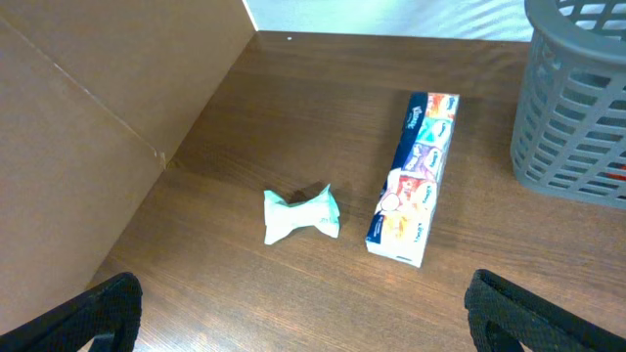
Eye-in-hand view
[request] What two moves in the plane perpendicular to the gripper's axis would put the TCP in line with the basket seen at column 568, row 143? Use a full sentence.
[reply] It's 9.9 inches to the right and 1.3 inches down in the gripper's frame.
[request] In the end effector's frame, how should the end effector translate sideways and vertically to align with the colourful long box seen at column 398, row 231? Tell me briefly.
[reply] Go 4.3 inches to the right and 6.7 inches down.
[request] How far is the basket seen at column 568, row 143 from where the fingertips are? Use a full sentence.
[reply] The straight-line distance between the gripper tips and the basket seen at column 568, row 143 is 13.3 inches.
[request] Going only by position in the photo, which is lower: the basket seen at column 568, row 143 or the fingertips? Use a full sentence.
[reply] The fingertips are lower in the photo.
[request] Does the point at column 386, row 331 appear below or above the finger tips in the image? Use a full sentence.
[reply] The point at column 386, row 331 appears below the finger tips in the image.
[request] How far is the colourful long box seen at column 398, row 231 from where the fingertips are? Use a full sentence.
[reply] The straight-line distance between the gripper tips and the colourful long box seen at column 398, row 231 is 13.1 inches.
